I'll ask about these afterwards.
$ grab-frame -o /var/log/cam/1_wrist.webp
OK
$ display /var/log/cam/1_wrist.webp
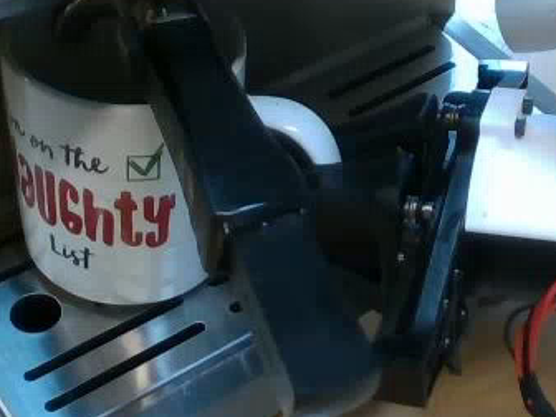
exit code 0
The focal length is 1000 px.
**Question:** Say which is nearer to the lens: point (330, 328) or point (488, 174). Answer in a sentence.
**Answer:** Point (330, 328) is closer.

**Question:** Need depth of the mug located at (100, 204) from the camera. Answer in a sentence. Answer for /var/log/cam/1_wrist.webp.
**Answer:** The camera is 33.2 cm from the mug located at (100, 204).

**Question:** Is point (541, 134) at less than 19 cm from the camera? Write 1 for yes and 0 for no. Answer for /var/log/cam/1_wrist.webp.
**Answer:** 0

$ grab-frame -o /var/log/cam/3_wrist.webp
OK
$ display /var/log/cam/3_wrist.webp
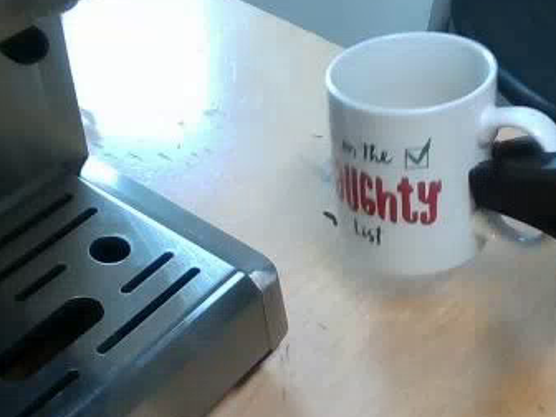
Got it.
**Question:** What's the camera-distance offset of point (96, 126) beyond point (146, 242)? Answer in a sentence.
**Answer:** That's about 15.7 cm.

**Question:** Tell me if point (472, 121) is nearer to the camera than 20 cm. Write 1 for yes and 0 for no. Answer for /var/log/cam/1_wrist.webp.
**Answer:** 0

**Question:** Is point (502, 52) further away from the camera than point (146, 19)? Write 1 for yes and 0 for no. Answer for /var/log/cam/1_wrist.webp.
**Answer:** 1

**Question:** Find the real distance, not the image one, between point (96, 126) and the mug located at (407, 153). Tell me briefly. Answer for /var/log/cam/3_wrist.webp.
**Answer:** Roughly 24.6 cm.

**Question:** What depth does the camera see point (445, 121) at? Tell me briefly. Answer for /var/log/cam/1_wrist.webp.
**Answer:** Roughly 34.5 cm.

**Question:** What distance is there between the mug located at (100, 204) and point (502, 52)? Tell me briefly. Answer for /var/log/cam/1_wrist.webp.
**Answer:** Approximately 25.7 cm.

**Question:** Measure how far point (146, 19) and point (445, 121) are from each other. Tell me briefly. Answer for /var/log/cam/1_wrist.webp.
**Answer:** Best guess: 11.8 cm.

